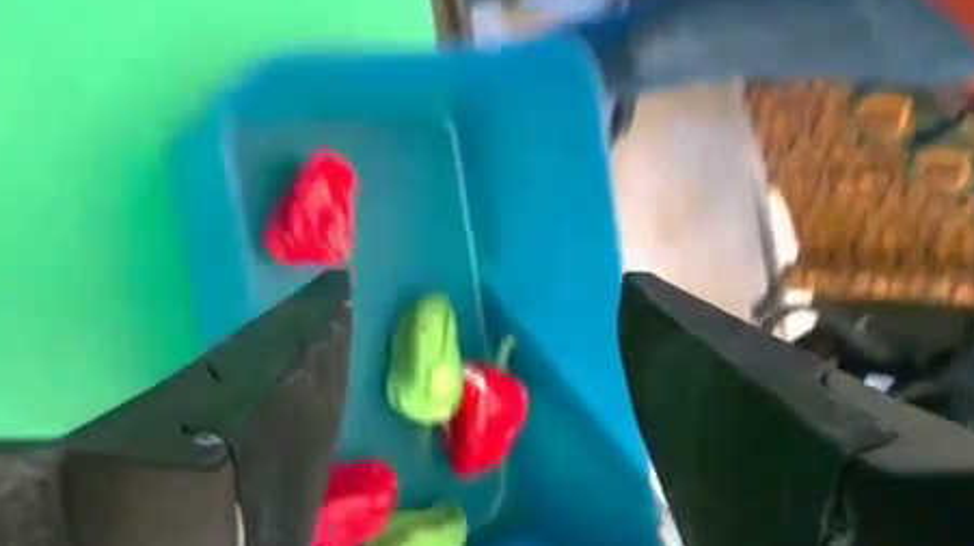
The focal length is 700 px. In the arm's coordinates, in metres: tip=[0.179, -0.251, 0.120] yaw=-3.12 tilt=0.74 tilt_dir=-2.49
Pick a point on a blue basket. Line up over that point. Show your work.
Blue basket: pixel (422, 236)
Where the gripper would land: (218, 265)
Offset right in the picture ~ 0.086 m
Offset up in the picture ~ 0.006 m
Picture right, in the arm's axes = (cos(yaw), sin(yaw)) = (cos(-3.12), sin(-3.12)) = (-1.000, -0.022)
Picture up, in the arm's axes = (-sin(yaw), cos(yaw)) = (0.022, -1.000)
Move = offset right * picture right + offset up * picture up = 0.086 * (-1.000, -0.022) + 0.006 * (0.022, -1.000) = (-0.086, -0.008) m
Target = tip + move = (0.179, -0.251) + (-0.086, -0.008) = (0.093, -0.259) m
Length of the move = sqrt((-0.086)**2 + (-0.008)**2) = 0.086 m
Lined up before the move (within 0.02 m)? 0.086 >= 0.02, so no
